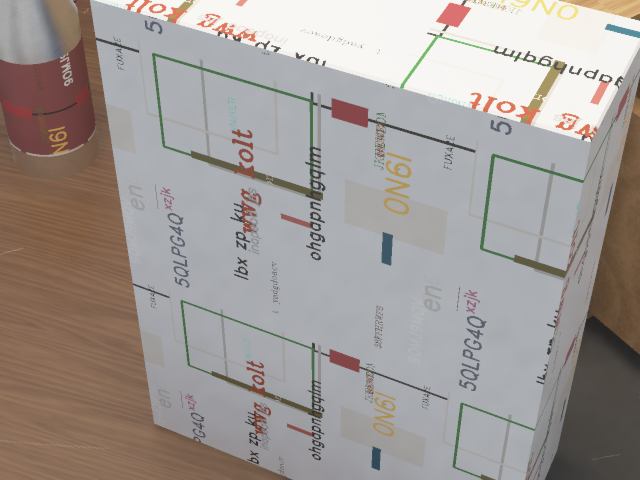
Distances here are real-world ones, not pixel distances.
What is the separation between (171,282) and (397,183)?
0.386 ft

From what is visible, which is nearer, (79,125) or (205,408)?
(205,408)

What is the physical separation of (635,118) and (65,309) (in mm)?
268

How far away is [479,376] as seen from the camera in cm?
40.8

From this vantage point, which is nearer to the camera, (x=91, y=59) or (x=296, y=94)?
(x=296, y=94)

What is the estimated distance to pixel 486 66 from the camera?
350 millimetres

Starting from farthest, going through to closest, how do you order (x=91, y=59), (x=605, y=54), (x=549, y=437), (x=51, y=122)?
(x=91, y=59)
(x=51, y=122)
(x=549, y=437)
(x=605, y=54)

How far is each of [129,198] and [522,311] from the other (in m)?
0.143

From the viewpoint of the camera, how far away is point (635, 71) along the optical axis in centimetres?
36.6

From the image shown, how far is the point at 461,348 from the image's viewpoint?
40.3 cm

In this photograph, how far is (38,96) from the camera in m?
0.598

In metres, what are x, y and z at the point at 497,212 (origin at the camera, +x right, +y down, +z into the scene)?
(0.051, -0.008, 0.358)

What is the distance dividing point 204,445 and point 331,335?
0.369ft

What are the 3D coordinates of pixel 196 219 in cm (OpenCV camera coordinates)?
(-4.2, -0.7, 42.1)

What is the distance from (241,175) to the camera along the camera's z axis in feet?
1.301

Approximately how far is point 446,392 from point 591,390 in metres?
0.139

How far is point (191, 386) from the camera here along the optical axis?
0.490 metres

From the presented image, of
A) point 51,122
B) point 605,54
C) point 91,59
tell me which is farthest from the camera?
point 91,59

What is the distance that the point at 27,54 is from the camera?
1.906 ft

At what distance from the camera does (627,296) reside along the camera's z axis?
20.53 inches

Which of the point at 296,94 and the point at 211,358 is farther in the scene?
the point at 211,358

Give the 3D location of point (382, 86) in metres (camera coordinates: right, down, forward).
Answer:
(0.017, -0.043, 0.346)
